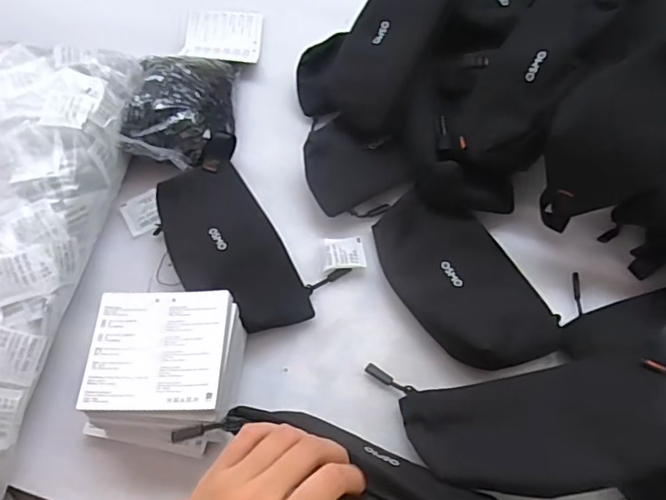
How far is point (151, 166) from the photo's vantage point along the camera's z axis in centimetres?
57.4

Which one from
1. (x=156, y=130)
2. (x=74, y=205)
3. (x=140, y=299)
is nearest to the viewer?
(x=140, y=299)

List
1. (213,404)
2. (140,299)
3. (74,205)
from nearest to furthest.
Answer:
(213,404) → (140,299) → (74,205)

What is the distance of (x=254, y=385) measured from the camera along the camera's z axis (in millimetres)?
442

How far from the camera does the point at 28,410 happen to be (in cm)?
43.4

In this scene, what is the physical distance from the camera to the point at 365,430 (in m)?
0.422

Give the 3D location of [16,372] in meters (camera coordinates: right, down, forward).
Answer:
(-0.242, 0.094, 0.409)

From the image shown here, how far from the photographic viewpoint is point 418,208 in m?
0.495

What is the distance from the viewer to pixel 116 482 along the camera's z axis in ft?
1.384

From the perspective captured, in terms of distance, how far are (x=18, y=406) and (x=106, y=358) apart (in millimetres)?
82

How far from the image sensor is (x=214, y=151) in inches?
21.30

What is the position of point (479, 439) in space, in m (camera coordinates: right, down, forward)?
(0.106, 0.137, 0.387)

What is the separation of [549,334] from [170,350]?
297 millimetres

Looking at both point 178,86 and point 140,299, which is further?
point 178,86

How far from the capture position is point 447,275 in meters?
0.466

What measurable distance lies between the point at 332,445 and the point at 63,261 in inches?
11.26

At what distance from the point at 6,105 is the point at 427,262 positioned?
418 mm

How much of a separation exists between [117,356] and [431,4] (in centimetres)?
43.1

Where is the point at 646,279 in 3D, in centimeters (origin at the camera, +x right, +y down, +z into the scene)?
(27.2, 2.6, 46.4)

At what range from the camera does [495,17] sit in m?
0.556

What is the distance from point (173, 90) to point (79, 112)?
3.54 inches

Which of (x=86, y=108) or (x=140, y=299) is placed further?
(x=86, y=108)

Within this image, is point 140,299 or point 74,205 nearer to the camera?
point 140,299
